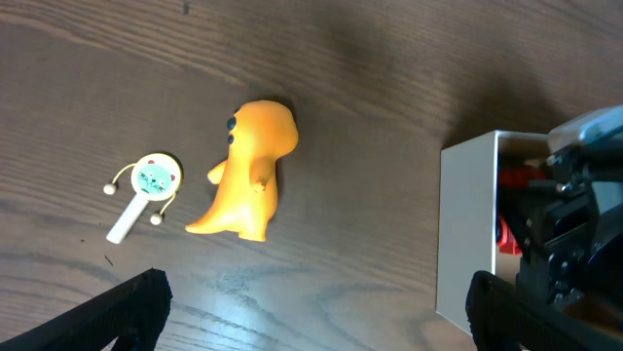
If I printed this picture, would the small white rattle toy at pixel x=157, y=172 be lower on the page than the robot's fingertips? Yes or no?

No.

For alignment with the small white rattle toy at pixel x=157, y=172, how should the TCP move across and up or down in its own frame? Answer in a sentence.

The gripper should go 167 millimeters to the left and 72 millimeters down.

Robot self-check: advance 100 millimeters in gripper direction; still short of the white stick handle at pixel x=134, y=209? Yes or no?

yes

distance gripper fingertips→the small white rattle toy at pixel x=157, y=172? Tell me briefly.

It's 295 millimeters.

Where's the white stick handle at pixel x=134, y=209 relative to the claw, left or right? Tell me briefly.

Left, no doubt.

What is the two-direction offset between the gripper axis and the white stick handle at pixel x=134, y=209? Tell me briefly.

Move 187 millimeters to the left and 103 millimeters down.

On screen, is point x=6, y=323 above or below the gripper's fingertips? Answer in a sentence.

Point x=6, y=323 appears below the gripper's fingertips in the shot.

